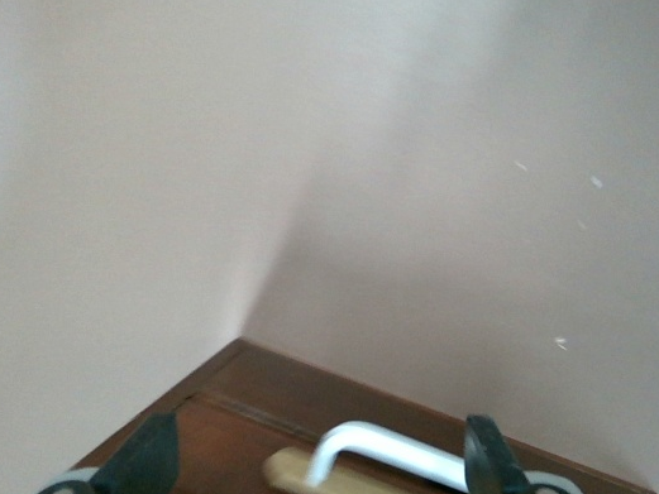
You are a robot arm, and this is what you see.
the white bar handle seen at <399, 450> camera range ... 227mm.
spatial distance the white bar handle seen at <399, 450> to the spot at pixel <296, 158> ... 234mm.
the spot at pixel <201, 8> depth estimate ... 384mm.
the spot at pixel <373, 226> camera range ... 378mm.
the spot at pixel <213, 478> depth ... 218mm.
depth at the spot at pixel <628, 297> ... 353mm.
